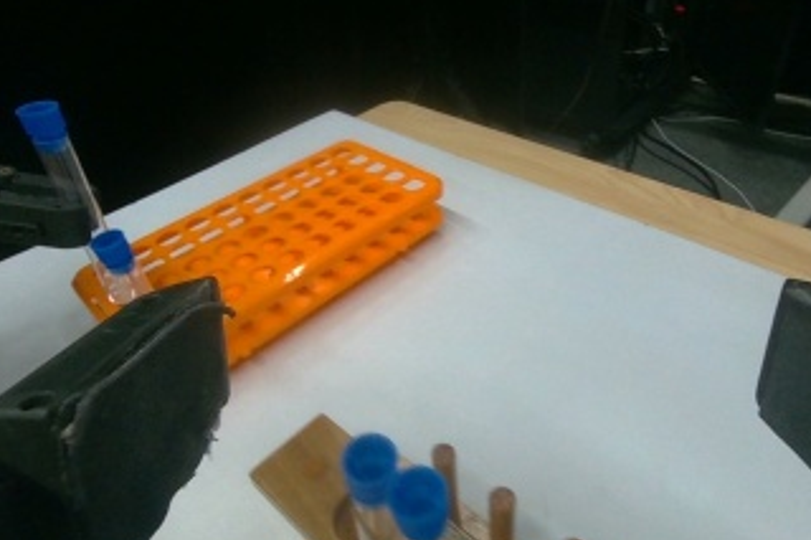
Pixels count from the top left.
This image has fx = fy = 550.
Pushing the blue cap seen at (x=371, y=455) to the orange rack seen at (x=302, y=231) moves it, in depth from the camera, farther
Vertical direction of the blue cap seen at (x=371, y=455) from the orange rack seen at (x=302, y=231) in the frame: down
